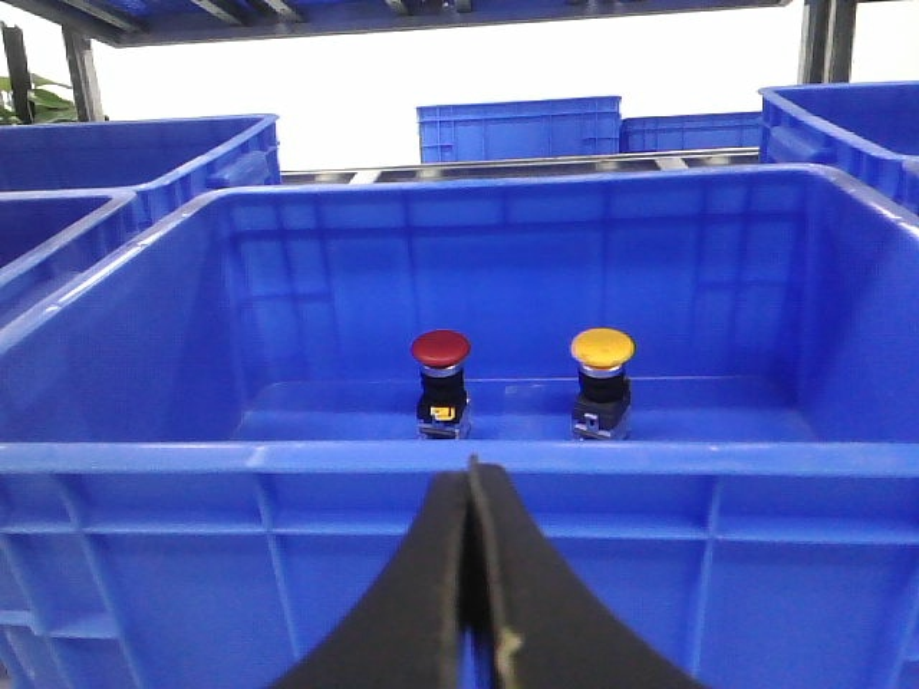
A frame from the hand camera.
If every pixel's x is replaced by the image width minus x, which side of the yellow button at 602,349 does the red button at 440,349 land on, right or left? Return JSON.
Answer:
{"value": "right"}
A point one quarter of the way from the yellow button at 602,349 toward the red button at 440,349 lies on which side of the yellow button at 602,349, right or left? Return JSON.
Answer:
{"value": "left"}
